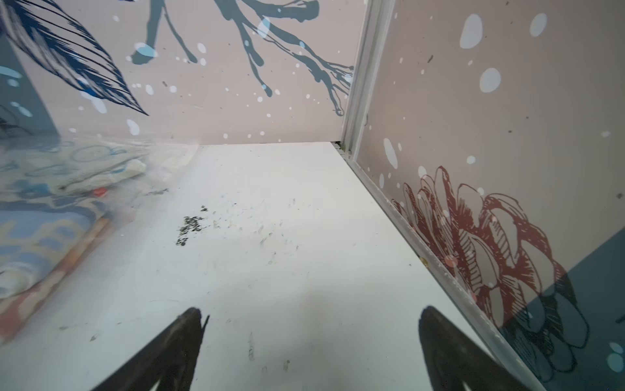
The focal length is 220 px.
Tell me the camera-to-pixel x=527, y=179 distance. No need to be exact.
220 mm
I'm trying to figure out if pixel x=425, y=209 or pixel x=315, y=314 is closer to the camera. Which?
pixel x=315, y=314
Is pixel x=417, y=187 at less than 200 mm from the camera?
no
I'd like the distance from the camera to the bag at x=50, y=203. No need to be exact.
234 mm
